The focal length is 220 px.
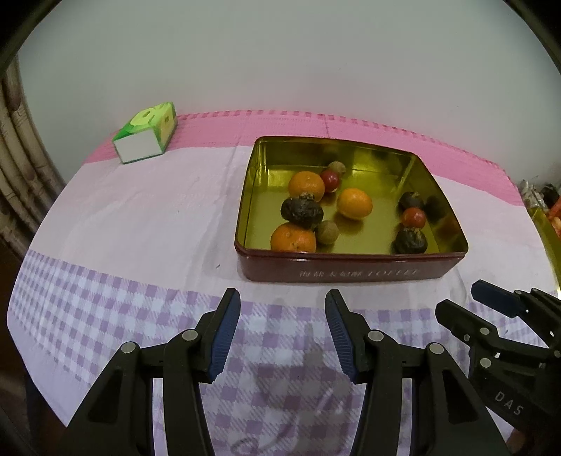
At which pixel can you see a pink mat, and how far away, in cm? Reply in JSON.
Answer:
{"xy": [456, 161], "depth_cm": 35.2}

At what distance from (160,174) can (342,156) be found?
276 mm

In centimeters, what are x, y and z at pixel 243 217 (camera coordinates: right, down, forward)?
(-3.6, -1.9, 19.7)

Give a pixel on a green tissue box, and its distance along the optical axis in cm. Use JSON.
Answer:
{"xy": [146, 137], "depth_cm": 28.8}

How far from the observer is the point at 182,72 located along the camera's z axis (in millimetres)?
334

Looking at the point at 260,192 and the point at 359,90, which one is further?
the point at 359,90

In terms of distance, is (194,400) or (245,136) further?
(245,136)

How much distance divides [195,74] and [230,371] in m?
0.524

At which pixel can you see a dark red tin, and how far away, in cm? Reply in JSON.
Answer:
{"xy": [337, 272], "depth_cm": 17.8}

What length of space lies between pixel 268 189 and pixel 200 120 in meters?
0.284

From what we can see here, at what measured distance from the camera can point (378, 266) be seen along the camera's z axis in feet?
0.553

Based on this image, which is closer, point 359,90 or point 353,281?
point 353,281

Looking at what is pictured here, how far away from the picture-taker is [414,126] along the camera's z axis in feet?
1.274

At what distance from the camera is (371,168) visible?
28.9 cm

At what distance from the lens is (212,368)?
0.216 ft

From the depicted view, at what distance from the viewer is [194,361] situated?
0.217ft

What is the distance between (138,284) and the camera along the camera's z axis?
7.37 inches

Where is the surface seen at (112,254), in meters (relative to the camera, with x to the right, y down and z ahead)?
(-0.208, 0.020, 0.205)

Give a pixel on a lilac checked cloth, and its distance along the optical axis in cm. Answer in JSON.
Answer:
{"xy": [105, 298], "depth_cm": 17.3}

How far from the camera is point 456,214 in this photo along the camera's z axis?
0.849 feet

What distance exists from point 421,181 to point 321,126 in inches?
8.73
